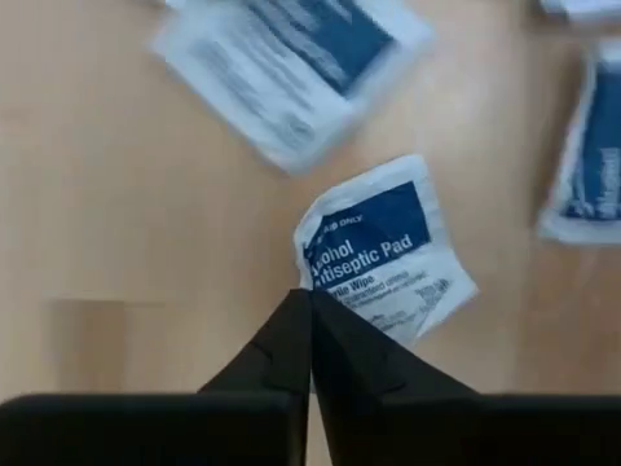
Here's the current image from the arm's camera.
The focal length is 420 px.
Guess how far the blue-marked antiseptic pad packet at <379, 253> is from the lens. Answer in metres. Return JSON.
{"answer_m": 0.111}
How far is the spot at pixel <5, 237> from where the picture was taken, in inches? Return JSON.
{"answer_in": 4.3}
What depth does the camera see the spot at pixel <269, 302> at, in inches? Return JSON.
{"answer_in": 4.4}
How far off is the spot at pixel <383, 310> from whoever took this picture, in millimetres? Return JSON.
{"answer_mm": 112}
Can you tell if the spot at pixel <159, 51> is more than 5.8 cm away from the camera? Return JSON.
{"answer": true}
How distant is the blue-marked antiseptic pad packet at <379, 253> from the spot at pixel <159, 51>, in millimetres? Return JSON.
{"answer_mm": 77}
